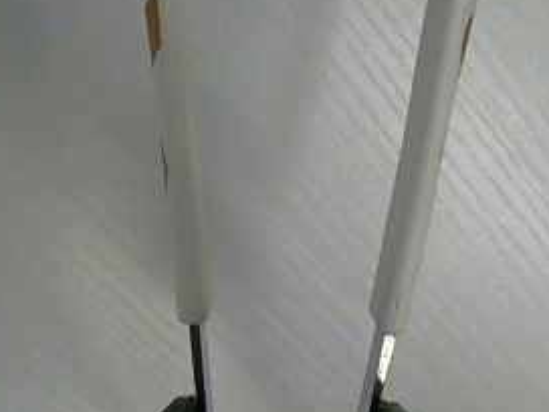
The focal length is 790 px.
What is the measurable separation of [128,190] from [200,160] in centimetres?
2.0

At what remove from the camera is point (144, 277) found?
208 millimetres

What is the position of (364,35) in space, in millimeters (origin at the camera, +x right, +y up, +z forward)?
(22, 41, 197)

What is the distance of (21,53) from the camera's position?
193 millimetres

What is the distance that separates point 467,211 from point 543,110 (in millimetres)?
32

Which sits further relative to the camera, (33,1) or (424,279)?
(424,279)

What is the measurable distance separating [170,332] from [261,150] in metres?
0.055

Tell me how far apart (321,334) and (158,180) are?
60 millimetres

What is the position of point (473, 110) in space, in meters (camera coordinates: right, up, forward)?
(0.050, 0.024, 0.202)

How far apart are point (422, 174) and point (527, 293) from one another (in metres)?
0.046

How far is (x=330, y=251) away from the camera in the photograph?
209mm

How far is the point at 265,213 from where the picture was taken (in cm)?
20.6

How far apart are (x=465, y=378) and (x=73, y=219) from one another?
0.116 meters

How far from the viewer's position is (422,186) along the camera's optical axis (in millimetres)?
206

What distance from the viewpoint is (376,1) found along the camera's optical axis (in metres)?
0.195

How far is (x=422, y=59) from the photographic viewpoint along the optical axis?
19.9 centimetres

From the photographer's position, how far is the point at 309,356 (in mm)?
216

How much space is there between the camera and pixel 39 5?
19.1 centimetres

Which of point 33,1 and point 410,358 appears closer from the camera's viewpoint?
point 33,1

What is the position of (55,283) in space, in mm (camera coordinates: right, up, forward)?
(-57, -20, 207)
